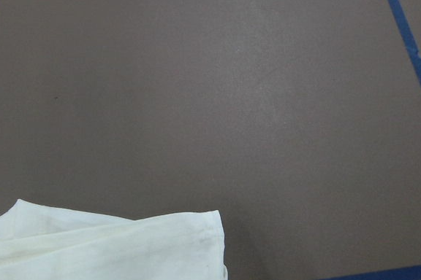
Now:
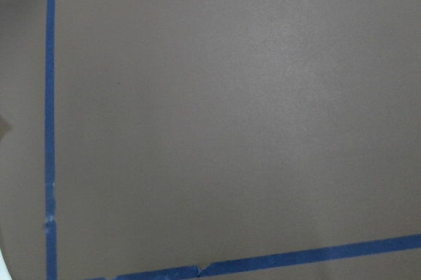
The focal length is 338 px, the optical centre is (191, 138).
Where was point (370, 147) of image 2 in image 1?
[321, 178]
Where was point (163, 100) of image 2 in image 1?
[104, 118]
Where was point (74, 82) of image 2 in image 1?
[7, 95]
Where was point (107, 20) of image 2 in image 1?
[48, 26]
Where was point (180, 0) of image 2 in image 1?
[129, 8]
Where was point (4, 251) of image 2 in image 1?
out of view
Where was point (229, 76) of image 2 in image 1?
[177, 94]
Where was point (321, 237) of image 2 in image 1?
[266, 276]
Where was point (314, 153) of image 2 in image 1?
[263, 182]
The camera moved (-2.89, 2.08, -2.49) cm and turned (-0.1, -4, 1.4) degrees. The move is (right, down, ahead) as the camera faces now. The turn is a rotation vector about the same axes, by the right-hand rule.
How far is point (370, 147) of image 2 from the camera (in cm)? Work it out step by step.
In image 1: (321, 178)
Lens distortion: small
With the camera's turn undone = (321, 178) rotated by (0.1, 4, -1.4) degrees = (350, 175)
Shift in y = 175 - 147 = 28 px
Pixels from centre = 175 - 138 = 37 px
Depth = (focal length · move down - pixels from centre · move ahead) / shift = (338 · 2.08 - 37 · (-2.49)) / 28 = (703.04 - (-92.13)) / 28 = 795.17 / 28 = 28.4 cm
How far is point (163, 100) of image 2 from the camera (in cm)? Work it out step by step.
In image 1: (104, 118)
Lens distortion: small
With the camera's turn undone = (104, 118) rotated by (0.1, 4, -1.4) degrees = (128, 120)
Shift in x = 128 - 163 = -35 px
Pixels from centre = 128 - 191 = -63 px
Depth = (focal length · move right - pixels from centre · move ahead) / shift = (338 · (-2.89) - (-63) · (-2.49)) / (-35) = (-976.82 - 156.87) / (-35) = -1133.69 / (-35) = 32.4 cm
